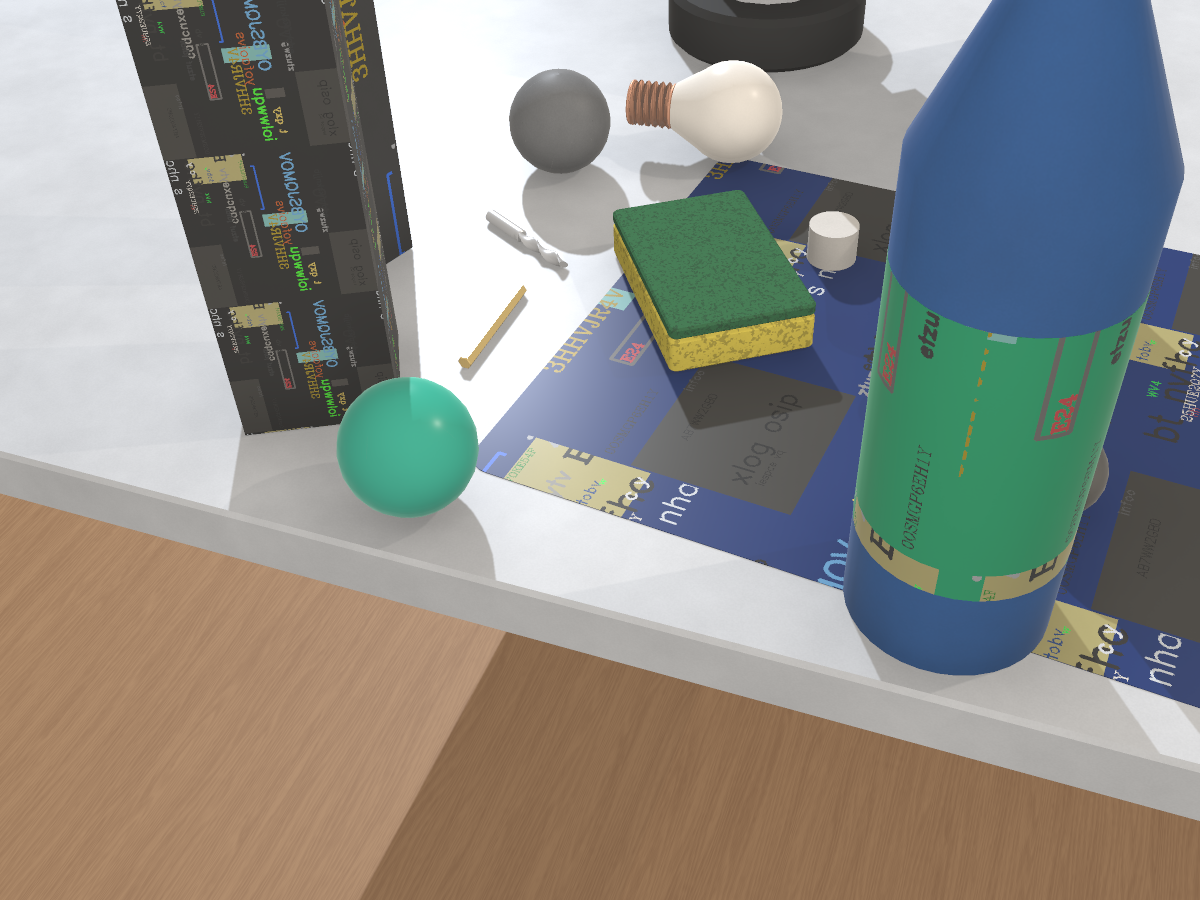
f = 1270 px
Operator: Quick check: how far is the bulb near [713, 109] from the sponge near [712, 280]?
A. 14 centimeters B. 29 centimeters C. 7 centimeters
Robot: A
Operator: Pixel [236, 419] and the ball near [559, 121]: which is further from the camera?
A. the ball near [559, 121] B. pixel [236, 419]
Robot: A
Operator: Using depth, how far is the ball near [559, 121] from pixel [859, 578]?
A. 17 centimeters B. 34 centimeters
Robot: B
Operator: Report the depth value at the bulb near [713, 109].
A. 112 centimeters B. 69 centimeters
Robot: B
Operator: Range to the sponge near [712, 280]?
A. 60 centimeters B. 11 centimeters C. 20 centimeters D. 34 centimeters
Robot: A
Operator: which one closer to camera, pixel [859, 578] or pixel [399, 219]?
A. pixel [399, 219] B. pixel [859, 578]
Robot: B
Operator: how far is it pixel [794, 337] to pixel [428, 898]
A. 91 centimeters B. 60 centimeters
Robot: A
